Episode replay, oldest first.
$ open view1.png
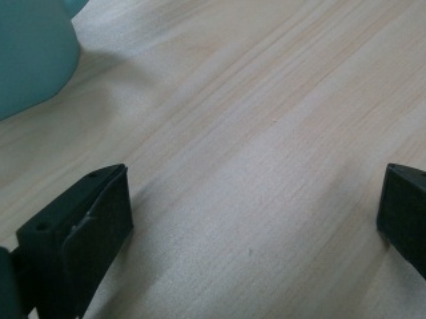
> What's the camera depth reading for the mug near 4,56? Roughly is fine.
0.11m
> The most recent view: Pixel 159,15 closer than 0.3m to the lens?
yep
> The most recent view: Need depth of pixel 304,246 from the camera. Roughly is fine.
0.10m
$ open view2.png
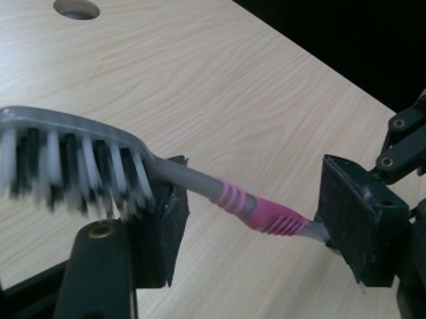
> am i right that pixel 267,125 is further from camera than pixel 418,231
yep
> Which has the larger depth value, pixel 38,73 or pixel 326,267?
pixel 38,73
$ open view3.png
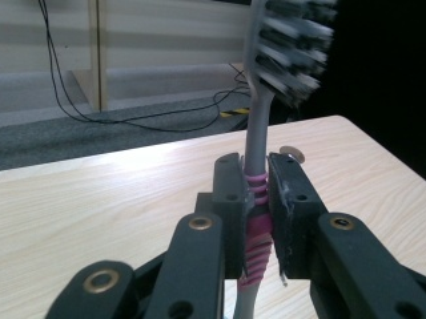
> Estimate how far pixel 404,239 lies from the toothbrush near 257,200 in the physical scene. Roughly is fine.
0.45m
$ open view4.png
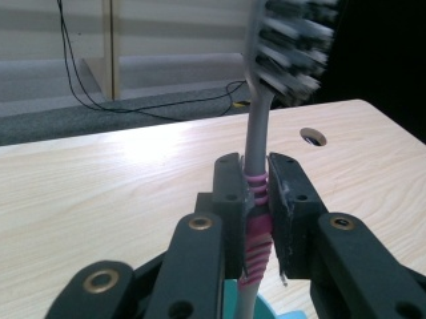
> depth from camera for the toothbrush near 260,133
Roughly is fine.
0.09m
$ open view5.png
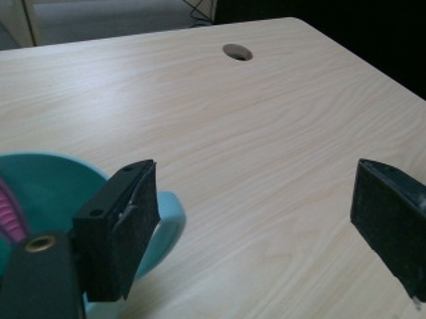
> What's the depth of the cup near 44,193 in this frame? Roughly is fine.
0.15m
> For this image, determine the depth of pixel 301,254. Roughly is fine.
0.24m
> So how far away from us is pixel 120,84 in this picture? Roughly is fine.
0.34m
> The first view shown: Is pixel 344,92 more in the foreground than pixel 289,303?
nope
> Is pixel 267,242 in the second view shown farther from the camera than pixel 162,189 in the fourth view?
nope
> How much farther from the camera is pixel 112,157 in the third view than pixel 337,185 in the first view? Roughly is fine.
0.31m
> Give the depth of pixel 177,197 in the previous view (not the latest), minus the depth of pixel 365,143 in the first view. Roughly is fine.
0.23m
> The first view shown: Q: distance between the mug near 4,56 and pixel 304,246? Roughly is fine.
0.12m
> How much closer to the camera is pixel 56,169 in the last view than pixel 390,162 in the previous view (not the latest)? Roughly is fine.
0.35m
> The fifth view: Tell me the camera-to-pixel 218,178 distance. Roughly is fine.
0.28m
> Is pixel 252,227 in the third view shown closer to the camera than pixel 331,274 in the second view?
yep
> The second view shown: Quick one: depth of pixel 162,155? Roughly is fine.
0.26m
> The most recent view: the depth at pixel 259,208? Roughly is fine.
0.27m
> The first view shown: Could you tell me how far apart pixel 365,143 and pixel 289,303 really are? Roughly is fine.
0.07m
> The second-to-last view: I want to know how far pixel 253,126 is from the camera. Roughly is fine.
0.09m
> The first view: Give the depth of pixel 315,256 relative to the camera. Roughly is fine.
0.09m
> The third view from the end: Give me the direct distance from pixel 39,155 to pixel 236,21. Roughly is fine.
1.18m
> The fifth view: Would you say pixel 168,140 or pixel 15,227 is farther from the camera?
pixel 168,140
